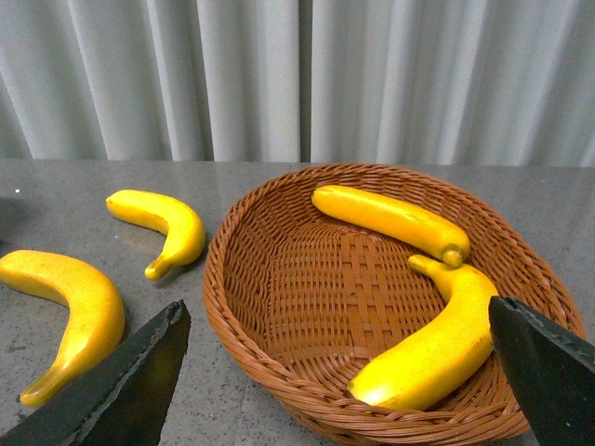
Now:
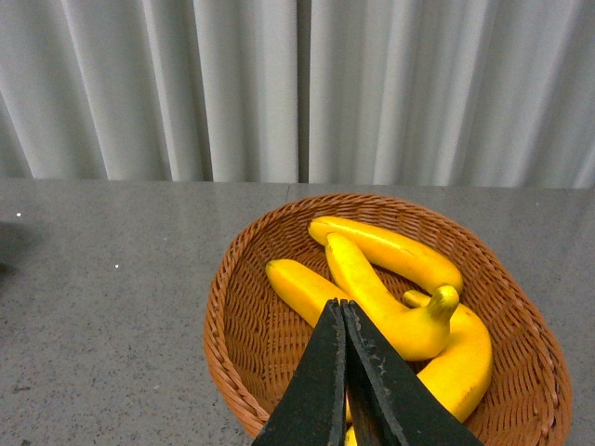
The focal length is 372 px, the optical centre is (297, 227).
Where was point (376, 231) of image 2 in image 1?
[379, 199]
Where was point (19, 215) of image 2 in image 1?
[17, 191]
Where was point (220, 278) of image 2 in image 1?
[220, 238]
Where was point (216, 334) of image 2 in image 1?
[215, 287]
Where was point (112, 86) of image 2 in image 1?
[111, 63]
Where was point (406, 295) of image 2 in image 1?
[411, 259]
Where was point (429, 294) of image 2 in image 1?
[435, 257]
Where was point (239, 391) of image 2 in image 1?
[239, 337]
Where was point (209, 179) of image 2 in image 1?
[210, 159]
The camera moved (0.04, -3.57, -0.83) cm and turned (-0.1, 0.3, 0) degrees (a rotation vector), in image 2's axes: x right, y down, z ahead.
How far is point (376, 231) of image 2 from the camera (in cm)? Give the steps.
In image 1: (379, 199)
Lens distortion: small
Corrected for the turn = (379, 199) rotated by (0.1, -0.3, 0) degrees = (377, 198)
Shift in y = 198 − 231 = -33 px
Pixels from centre = 198 − 227 = -29 px
Depth = (focal length × move down − pixels from centre × move ahead) ÷ shift = (372 × (-3.57) − (-29) × (-0.83)) ÷ (-33) = (-1328.04 − 24.07) ÷ (-33) = -1352.11 ÷ (-33) = 41.0 cm
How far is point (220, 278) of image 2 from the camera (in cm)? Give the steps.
In image 1: (220, 238)
Lens distortion: small
Corrected for the turn = (220, 238) rotated by (0.1, -0.3, 0) degrees = (218, 237)
Shift in y = 237 − 278 = -41 px
Pixels from centre = 237 − 227 = 10 px
Depth = (focal length × move down − pixels from centre × move ahead) ÷ shift = (372 × (-3.57) − 10 × (-0.83)) ÷ (-41) = (-1328.04 − (-8.3)) ÷ (-41) = -1319.74 ÷ (-41) = 32.2 cm
